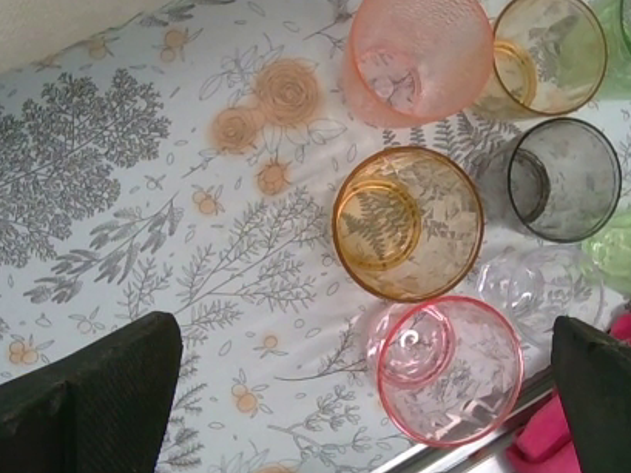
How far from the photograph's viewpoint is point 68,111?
384 millimetres

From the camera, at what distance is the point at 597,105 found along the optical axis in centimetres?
42.8

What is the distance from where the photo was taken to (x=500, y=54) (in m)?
0.414

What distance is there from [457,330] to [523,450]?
0.092 meters

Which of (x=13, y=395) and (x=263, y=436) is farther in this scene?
(x=263, y=436)

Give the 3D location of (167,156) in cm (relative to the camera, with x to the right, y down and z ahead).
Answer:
(-9.3, -5.1, 39.2)

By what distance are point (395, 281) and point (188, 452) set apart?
17.5cm

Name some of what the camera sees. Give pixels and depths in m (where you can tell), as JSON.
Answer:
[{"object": "amber glass", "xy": [546, 50]}, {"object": "smooth pink glass", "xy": [451, 372]}, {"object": "smoky glass", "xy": [563, 179]}, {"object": "orange glass", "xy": [406, 222]}, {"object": "ribbed pink glass", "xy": [418, 42]}, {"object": "floral table", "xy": [104, 173], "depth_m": 0.387}]

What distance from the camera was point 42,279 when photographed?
0.384 metres

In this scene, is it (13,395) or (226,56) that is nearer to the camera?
(13,395)

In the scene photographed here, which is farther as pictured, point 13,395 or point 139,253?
point 139,253

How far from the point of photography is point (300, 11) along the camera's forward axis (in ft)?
1.313

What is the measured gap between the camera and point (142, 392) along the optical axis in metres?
0.126

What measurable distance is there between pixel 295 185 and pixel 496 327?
0.158 metres

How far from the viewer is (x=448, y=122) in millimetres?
413

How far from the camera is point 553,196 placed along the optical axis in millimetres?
412

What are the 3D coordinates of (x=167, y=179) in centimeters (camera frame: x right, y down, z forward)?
(-9.3, -3.6, 39.2)

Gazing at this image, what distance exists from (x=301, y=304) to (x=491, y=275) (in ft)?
0.443
